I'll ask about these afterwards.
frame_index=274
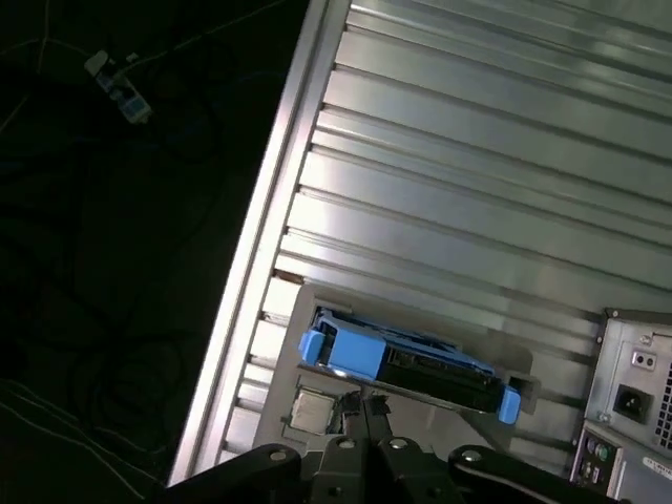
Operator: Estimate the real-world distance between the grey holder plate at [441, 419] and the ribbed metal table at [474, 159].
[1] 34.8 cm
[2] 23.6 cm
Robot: [2] 23.6 cm
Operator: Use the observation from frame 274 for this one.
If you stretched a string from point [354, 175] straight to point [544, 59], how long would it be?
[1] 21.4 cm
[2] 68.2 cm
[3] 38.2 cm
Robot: [1] 21.4 cm
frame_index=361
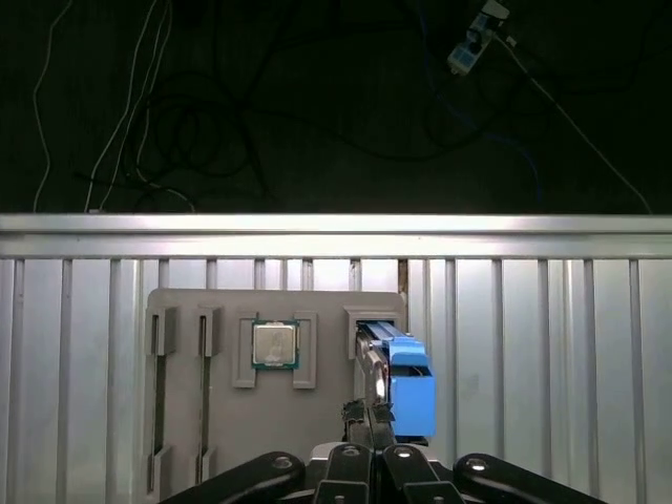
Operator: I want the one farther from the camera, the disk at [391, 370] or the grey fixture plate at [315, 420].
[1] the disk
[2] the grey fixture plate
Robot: [2] the grey fixture plate
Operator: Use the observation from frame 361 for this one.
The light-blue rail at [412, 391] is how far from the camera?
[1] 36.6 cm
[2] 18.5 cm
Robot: [2] 18.5 cm
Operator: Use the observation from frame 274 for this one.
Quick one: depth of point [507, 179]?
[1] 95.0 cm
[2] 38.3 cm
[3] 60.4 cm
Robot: [2] 38.3 cm
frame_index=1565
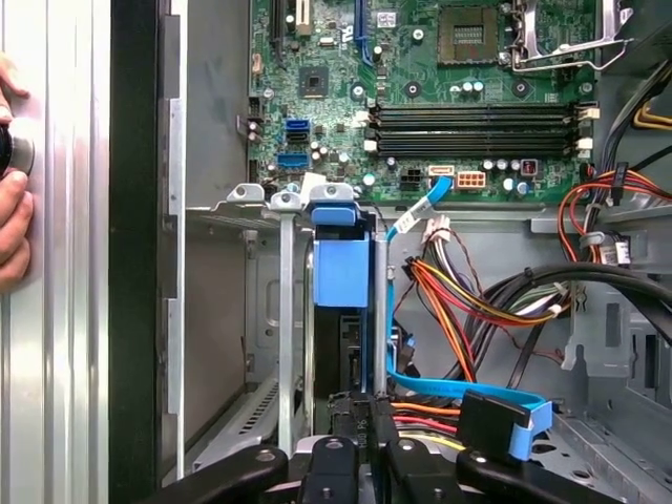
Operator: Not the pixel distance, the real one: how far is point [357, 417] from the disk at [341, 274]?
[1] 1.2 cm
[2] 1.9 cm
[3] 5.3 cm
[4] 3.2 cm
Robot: [3] 5.3 cm
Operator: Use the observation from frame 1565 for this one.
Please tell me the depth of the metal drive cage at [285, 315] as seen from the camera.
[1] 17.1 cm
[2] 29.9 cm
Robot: [1] 17.1 cm
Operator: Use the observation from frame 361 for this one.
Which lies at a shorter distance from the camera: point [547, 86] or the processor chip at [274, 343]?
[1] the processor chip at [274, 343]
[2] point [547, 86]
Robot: [1] the processor chip at [274, 343]
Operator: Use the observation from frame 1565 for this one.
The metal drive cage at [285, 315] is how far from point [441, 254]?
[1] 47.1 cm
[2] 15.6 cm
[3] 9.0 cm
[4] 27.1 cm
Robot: [2] 15.6 cm
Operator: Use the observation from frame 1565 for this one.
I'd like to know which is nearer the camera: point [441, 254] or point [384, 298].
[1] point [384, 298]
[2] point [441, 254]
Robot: [1] point [384, 298]
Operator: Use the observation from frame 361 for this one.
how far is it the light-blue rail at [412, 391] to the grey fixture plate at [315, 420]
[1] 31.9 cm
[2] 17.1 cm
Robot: [2] 17.1 cm
